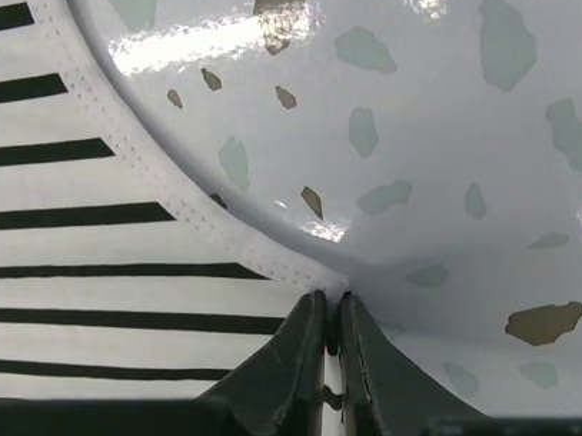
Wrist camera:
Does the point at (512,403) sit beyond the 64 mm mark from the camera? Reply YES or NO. YES
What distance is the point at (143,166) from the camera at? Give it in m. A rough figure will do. ~0.15 m
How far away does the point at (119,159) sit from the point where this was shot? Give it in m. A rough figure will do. ~0.15 m
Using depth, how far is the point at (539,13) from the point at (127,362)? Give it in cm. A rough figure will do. ~15 cm
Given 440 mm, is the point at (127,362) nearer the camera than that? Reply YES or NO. YES
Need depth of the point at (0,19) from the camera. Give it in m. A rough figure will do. ~0.15 m
